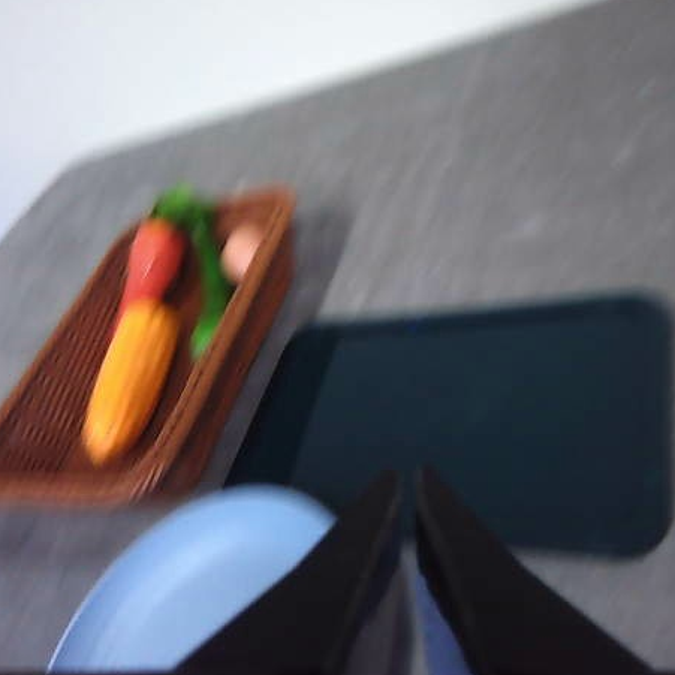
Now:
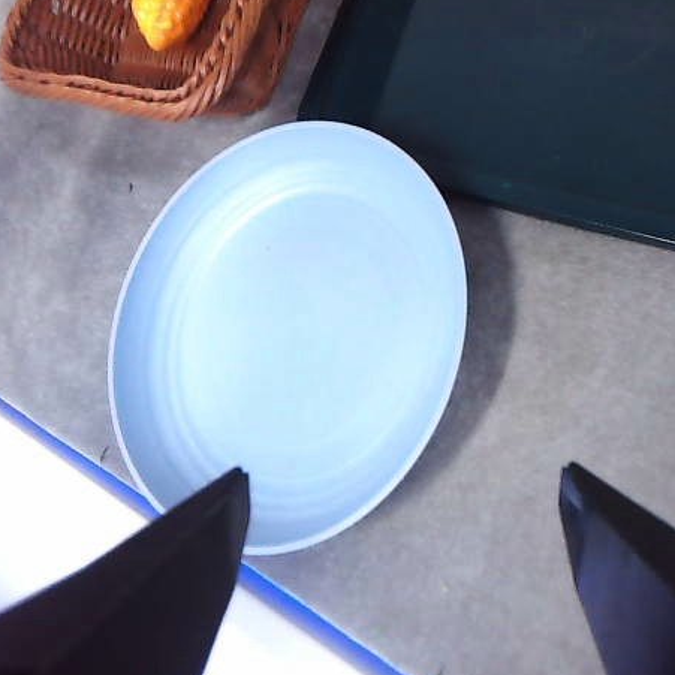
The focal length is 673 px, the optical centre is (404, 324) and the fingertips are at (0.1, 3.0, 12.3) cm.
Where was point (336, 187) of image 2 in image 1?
[255, 540]
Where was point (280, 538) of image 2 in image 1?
out of view
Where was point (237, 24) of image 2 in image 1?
[176, 426]
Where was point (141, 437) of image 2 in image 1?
out of view
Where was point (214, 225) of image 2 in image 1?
[142, 592]
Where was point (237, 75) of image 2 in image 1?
[171, 466]
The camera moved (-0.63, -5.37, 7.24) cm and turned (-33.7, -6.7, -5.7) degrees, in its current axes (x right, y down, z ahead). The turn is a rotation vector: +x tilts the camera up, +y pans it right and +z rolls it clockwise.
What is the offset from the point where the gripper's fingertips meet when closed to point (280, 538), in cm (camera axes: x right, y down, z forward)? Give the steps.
Same point in image 1: out of view, so can't triangulate
Depth by eye: about 27.2 cm
Right of the camera = (x - centre x) * depth / focal length = (280 - 404) * 27.2 / 673 = -5.0 cm
Down from the camera = (y - centre y) * depth / focal length = (538 - 324) * 27.2 / 673 = 8.6 cm
From the fingertips = (right, down, depth) - fingertips = (-5.0, 8.6, 27.2) - (0.1, 3.0, 12.3) = (-5.1, 5.6, 14.9) cm
If I closed now, would that point be between the fingertips? no
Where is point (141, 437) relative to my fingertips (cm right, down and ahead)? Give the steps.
Same point in image 1: out of view, so can't triangulate
Depth by eye: about 32.6 cm
Right of the camera = (x - centre x) * depth / focal length = (141 - 404) * 32.6 / 673 = -12.7 cm
Down from the camera = (y - centre y) * depth / focal length = (437 - 324) * 32.6 / 673 = 5.5 cm
From the fingertips = (right, down, depth) - fingertips = (-12.7, 5.5, 32.6) - (0.1, 3.0, 12.3) = (-12.8, 2.5, 20.3) cm
If I closed now, would that point be between the fingertips? no
